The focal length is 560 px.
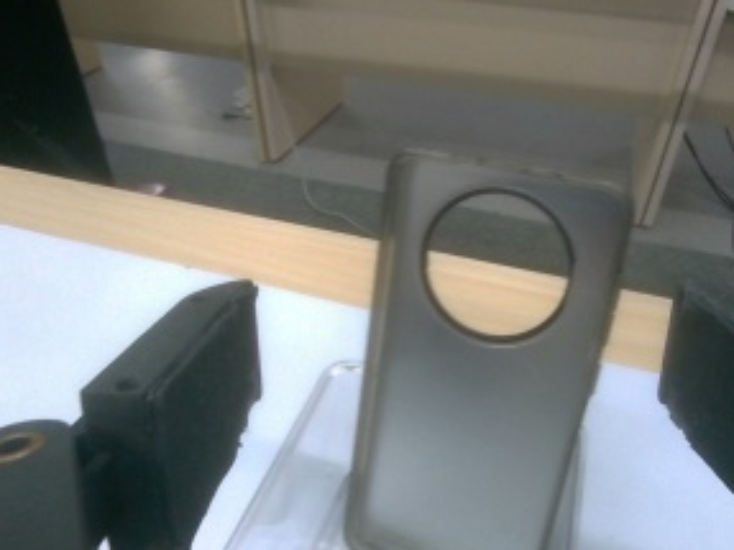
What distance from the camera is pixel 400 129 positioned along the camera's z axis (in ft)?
6.742

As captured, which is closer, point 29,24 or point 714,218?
point 29,24

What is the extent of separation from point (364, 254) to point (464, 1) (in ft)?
3.929

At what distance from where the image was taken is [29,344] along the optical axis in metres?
0.344

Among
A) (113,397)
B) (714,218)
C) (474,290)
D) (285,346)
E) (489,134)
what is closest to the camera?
(113,397)

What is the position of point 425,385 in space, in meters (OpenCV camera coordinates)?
(0.022, 0.040, 0.201)

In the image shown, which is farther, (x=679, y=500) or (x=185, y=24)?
(x=185, y=24)

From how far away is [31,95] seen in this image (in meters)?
1.362

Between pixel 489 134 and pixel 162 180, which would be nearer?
pixel 162 180

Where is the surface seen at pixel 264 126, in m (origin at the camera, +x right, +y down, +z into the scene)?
(-0.319, -0.469, 1.787)

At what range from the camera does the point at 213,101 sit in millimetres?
2286

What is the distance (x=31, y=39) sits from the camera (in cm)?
127.1

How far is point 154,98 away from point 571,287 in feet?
8.056

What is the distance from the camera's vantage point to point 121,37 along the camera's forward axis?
5.924 feet

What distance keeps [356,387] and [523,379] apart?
132 millimetres

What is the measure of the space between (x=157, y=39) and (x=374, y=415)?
1.851 meters

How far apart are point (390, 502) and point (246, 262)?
0.825ft

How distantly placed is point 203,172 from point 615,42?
1271 millimetres

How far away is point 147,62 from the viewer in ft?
8.687

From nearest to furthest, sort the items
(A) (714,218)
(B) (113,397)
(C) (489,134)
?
(B) (113,397) → (A) (714,218) → (C) (489,134)

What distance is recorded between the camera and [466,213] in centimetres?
165.7

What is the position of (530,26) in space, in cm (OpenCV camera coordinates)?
(41.4, -62.7, 137.0)

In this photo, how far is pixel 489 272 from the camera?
1.290 ft
